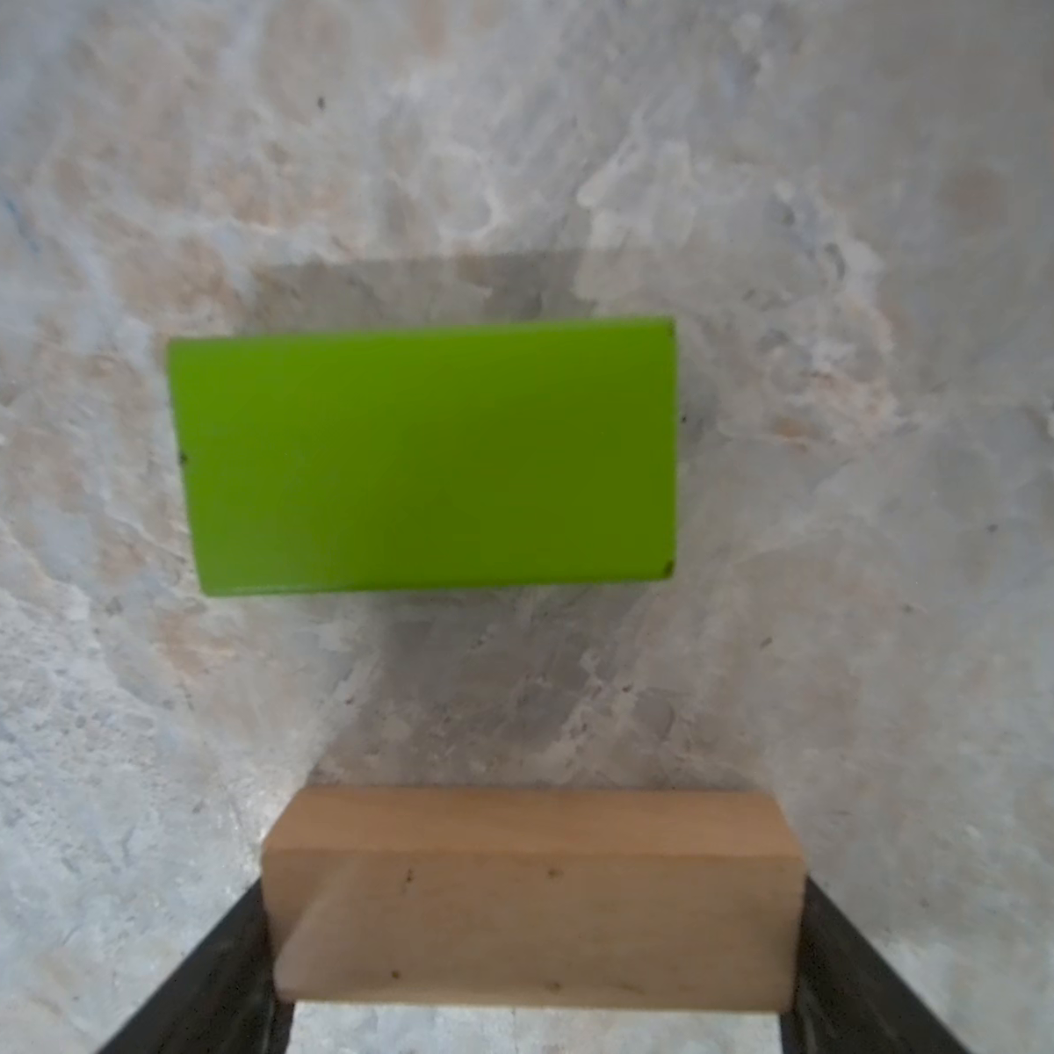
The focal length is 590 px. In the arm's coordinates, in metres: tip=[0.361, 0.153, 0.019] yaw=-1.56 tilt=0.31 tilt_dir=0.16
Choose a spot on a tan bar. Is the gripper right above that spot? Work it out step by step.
Tan bar: at (530, 877)
Going straight down, the gripper lands at: (527, 907)
Offset right in the picture ≈ 0.001 m
Offset up in the picture ≈ 0.013 m
Picture right, in the arm's axes = (cos(yaw), sin(yaw)) = (cos(-1.56), sin(-1.56)) = (0.011, -1.000)
Picture up, in the arm's axes = (-sin(yaw), cos(yaw)) = (1.000, 0.011)
Move = offset right × picture right + offset up × picture up = 0.001 × (0.011, -1.000) + 0.013 × (1.000, 0.011) = (0.013, -0.001) m
New position = tip + move = (0.361, 0.153) + (0.013, -0.001) = (0.374, 0.152) m
Distance to move = √(0.013² + (-0.001)²) = 0.013 m
Lined up (within 0.02 m)? 0.013 < 0.02, so yes
